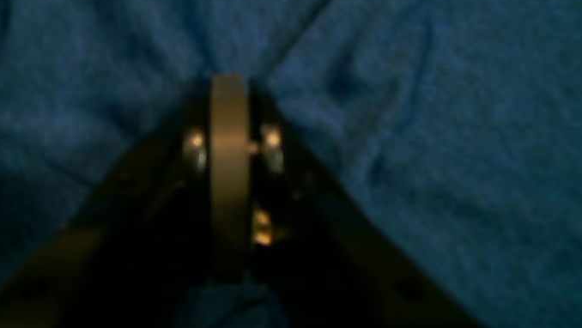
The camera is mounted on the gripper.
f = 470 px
> the depth at the surface at (578, 70)?
Looks like 11.6 centimeters.
> Which of these two is further from the camera: the surface at (355, 34), the surface at (96, 248)?
My answer is the surface at (355, 34).
> What is the distance between the cloth at pixel (439, 37) and the surface at (96, 248), measured point to point?
About 9.4 centimeters.
> Q: distance between the surface at (578, 70) and the surface at (487, 156)?
My estimate is 2.8 centimeters.
